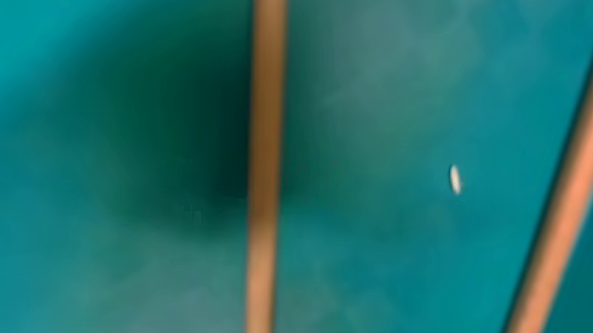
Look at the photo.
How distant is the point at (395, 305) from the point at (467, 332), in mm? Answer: They're about 22 millimeters apart.
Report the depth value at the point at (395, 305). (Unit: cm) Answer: 12.9 centimeters, roughly.
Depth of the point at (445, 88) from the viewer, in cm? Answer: Somewhere near 12.2 centimeters.
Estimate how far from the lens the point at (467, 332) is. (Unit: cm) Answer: Roughly 13.2 centimeters from the viewpoint.
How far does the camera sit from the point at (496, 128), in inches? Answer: Close to 4.9 inches.
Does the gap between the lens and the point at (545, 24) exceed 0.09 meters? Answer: Yes
